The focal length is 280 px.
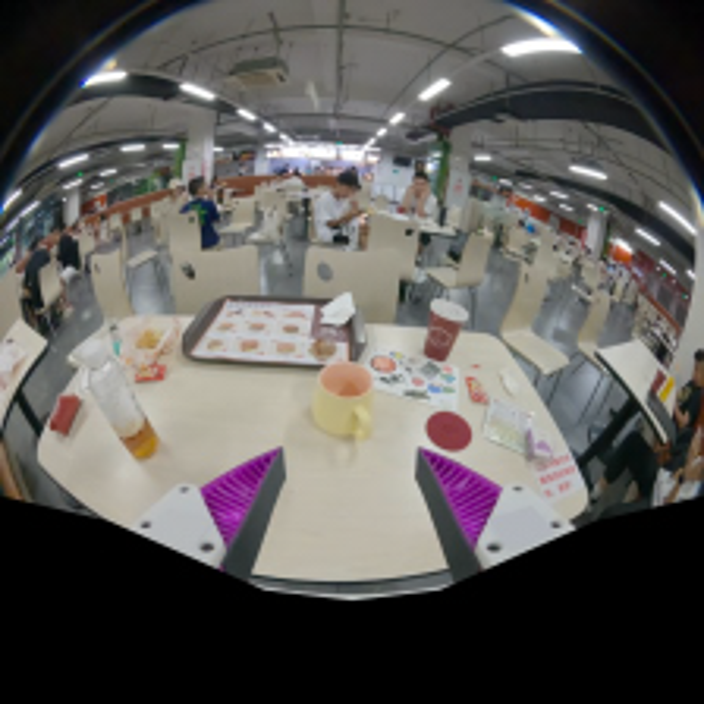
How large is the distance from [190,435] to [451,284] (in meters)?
2.000

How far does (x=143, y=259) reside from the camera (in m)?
2.133

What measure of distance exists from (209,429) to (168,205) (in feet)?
10.708

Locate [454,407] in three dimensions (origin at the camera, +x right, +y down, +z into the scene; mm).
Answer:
(200, 110, 509)

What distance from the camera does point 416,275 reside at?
2.004 metres

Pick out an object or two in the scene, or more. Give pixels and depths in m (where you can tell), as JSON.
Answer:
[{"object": "rectangular tray", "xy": [265, 331], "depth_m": 0.643}, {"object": "patterned plate", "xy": [419, 378], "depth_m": 0.568}, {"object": "tall clear glass", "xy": [124, 410]}, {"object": "cream-coloured mug", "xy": [344, 400], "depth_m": 0.384}, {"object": "dark cup", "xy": [444, 331], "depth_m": 0.574}, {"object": "pale dining table", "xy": [300, 473], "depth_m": 0.369}]

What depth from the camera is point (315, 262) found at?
882mm

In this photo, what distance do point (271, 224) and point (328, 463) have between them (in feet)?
9.020

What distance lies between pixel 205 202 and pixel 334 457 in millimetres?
2464

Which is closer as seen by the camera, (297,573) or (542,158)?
(297,573)

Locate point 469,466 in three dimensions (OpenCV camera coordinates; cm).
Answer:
(19.4, 19.1, 39.7)

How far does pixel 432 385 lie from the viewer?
557mm

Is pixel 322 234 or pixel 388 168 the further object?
pixel 388 168

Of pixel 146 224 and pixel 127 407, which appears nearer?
pixel 127 407

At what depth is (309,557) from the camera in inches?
10.43

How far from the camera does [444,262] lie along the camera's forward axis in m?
2.504

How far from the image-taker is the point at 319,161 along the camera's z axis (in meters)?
6.256

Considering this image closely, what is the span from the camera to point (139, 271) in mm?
3246
